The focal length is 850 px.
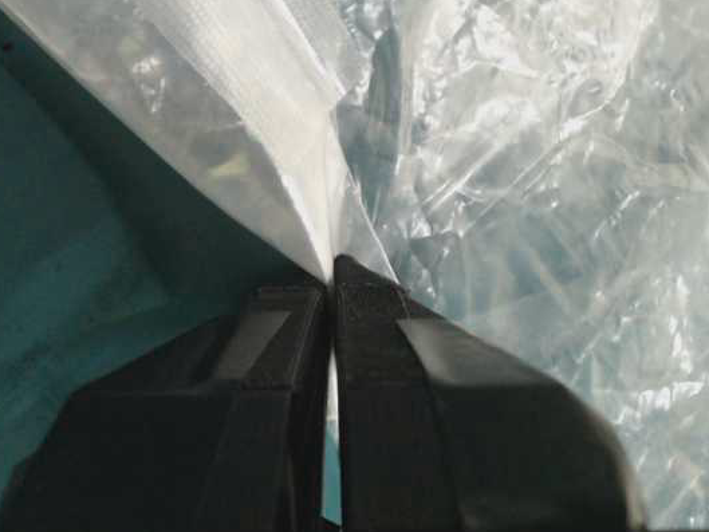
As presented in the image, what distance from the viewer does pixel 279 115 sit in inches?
5.93

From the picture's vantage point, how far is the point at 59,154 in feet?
0.386

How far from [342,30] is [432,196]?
37 mm

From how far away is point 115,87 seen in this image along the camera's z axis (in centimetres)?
13.9

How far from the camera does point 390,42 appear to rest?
16.3 centimetres

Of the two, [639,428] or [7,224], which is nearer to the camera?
[7,224]

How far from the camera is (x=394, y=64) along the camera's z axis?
163 mm

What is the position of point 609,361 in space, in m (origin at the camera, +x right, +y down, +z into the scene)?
(0.057, 0.021, 0.191)

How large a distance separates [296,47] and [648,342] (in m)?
0.104

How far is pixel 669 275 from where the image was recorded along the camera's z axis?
0.193m

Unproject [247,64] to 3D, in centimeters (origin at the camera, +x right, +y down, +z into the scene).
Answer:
(-1.8, -3.5, 14.6)

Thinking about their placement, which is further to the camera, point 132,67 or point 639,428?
point 639,428

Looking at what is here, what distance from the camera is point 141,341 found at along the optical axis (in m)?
0.140

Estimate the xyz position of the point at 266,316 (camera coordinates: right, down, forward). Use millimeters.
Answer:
(-12, 7, 115)

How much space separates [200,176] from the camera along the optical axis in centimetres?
14.8

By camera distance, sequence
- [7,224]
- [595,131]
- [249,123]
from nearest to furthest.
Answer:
[7,224]
[249,123]
[595,131]

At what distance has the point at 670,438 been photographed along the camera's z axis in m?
0.198

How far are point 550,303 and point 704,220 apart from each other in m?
0.044

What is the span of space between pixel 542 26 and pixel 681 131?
45 millimetres

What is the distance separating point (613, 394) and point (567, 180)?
0.050 meters

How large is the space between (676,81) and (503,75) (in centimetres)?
4.7

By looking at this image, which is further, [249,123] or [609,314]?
[609,314]

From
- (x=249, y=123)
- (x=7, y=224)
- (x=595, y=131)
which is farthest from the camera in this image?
(x=595, y=131)
